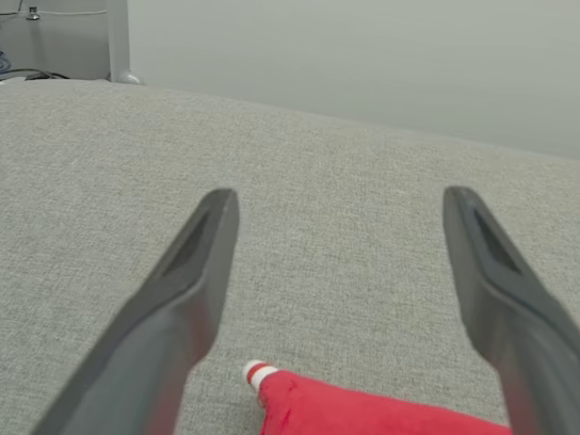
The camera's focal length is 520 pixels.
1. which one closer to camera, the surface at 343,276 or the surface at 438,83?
the surface at 343,276
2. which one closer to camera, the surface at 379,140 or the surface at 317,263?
the surface at 317,263
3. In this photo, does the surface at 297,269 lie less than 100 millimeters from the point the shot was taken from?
no
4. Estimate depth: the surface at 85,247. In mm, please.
295 millimeters
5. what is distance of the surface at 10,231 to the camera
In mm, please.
302 millimeters
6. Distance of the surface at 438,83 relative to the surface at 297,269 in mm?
463 millimeters
